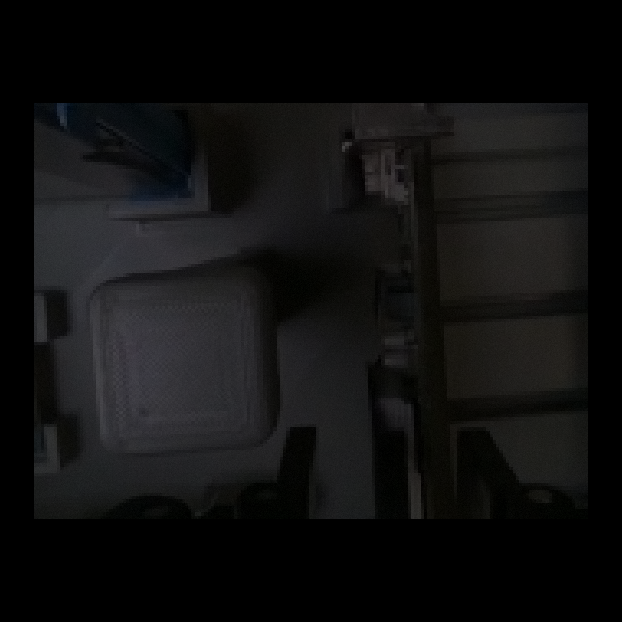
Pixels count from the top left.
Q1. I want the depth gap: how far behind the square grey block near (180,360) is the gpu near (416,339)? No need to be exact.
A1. 6 cm.

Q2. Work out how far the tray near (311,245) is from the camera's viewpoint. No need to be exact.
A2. 24 cm.

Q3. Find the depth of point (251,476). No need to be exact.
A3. 25 cm.

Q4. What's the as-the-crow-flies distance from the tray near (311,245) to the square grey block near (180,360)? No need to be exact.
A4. 15 cm.

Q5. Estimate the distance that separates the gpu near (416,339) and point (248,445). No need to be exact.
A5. 7 cm.

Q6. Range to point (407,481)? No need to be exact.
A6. 17 cm.

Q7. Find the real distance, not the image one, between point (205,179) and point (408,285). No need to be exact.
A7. 8 cm.

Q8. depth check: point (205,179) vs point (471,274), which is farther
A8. Point (471,274).

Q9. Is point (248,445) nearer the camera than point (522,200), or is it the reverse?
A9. Point (248,445).

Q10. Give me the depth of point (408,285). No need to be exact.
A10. 17 cm.

